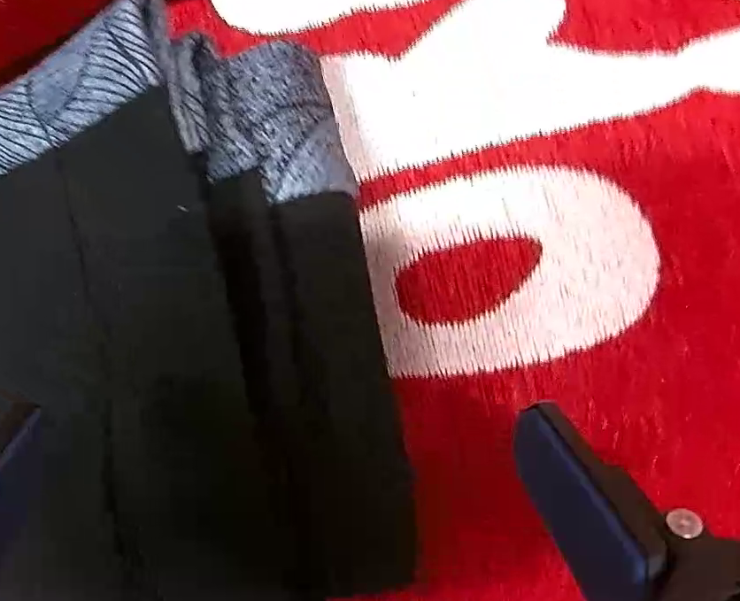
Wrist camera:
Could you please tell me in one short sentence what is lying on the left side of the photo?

It looks like a folded black garment with a grey patterned band.

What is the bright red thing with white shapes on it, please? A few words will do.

A fuzzy red cloth or blanket

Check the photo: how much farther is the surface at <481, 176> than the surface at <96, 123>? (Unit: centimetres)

The surface at <481, 176> is 3.8 cm farther back.

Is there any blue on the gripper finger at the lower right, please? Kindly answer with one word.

Yes

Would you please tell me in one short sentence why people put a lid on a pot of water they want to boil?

A lid keeps the heat in, so the water boils sooner.

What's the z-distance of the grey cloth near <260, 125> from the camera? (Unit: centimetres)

Depth: 14.4 cm.

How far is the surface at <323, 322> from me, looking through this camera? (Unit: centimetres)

About 13.9 cm.

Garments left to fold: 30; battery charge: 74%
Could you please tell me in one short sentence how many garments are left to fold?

There are 30 garments left to fold.

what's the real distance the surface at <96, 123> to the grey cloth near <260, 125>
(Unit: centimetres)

Roughly 4.5 cm in a straight line.

